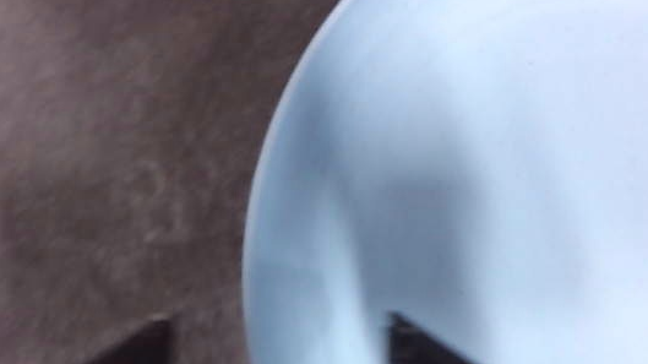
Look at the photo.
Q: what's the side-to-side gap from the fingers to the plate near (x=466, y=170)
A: My estimate is 0.052 m right.
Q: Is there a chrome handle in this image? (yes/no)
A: No.
